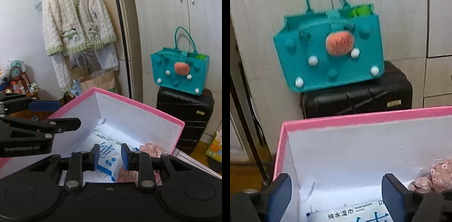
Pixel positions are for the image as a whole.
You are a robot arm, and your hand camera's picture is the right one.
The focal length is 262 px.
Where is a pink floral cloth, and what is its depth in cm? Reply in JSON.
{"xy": [438, 176], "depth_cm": 26.1}
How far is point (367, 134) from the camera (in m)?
0.267
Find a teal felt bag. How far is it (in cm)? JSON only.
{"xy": [331, 53], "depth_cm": 69.6}
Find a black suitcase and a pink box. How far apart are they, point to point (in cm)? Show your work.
Black suitcase: at (358, 98), depth ≈ 78.1 cm
Pink box: at (376, 117), depth ≈ 25.7 cm
Gap in the image plane ≈ 6.8 cm
Depth gap = 78.1 − 25.7 = 52.4 cm
Distance = √(gap in the image plane² + depth gap²) = √(6.8² + 52.4²) = 52.8 cm
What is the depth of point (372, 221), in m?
0.254
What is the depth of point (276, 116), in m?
1.052
